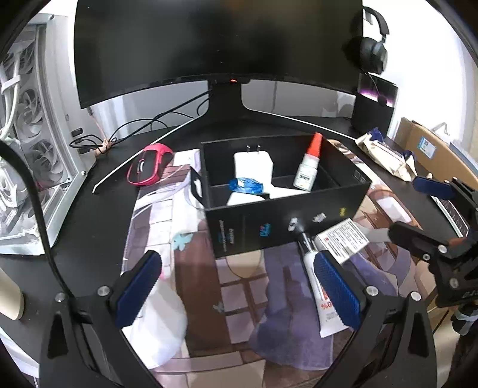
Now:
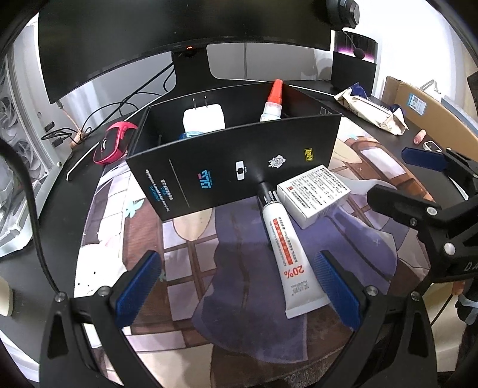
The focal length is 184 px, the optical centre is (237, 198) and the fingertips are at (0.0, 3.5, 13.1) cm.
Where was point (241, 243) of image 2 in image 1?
[287, 282]
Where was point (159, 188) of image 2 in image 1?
[226, 234]
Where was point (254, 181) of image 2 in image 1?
[298, 231]
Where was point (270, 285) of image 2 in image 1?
[309, 314]
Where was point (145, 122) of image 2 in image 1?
[204, 164]
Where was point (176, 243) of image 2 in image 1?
[231, 279]
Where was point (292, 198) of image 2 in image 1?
[328, 248]
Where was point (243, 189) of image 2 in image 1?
[288, 237]
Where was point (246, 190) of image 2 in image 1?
[289, 236]
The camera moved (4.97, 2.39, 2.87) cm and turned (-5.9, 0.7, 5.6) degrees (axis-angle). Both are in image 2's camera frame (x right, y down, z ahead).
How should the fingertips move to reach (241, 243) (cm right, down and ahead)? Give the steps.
Same point in image 1: (287, 282)
Lens distortion: too large to triangulate
Depth by eye ≈ 14.1 cm
Right of the camera = (x − centre x) × depth / focal length = (241 − 237) × 14.1 / 184 = 0.3 cm
Down from the camera = (y − centre y) × depth / focal length = (243 − 198) × 14.1 / 184 = 3.4 cm
From the fingertips = (right, down, depth) − fingertips = (0.3, 3.4, 14.1) − (0.0, 3.5, 13.1) = (0.3, -0.1, 1.0) cm
Is that point where the fingertips would close? maybe
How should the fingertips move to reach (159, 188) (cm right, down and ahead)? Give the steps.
Same point in image 1: (226, 234)
Lens distortion: small
Without the rotation = (226, 234) rotated by (5.9, -0.7, -5.6) degrees = (227, 216)
Shift in x = 227 − 159 = 68 px
Pixels from centre = 227 − 237 = -10 px
Depth = (focal length × move right − pixels from centre × move ahead) / shift = (184 × 4.97 − (-10) × 2.87) / 68 = (914.48 − (-28.7)) / 68 = 943.18 / 68 = 13.9 cm
Right of the camera ≈ -6.3 cm
Down from the camera ≈ -0.9 cm
From the fingertips = (right, down, depth) − fingertips = (-6.3, -0.9, 13.9) − (0.0, 3.5, 13.1) = (-6.3, -4.4, 0.8) cm
Is that point where the fingertips would close? no
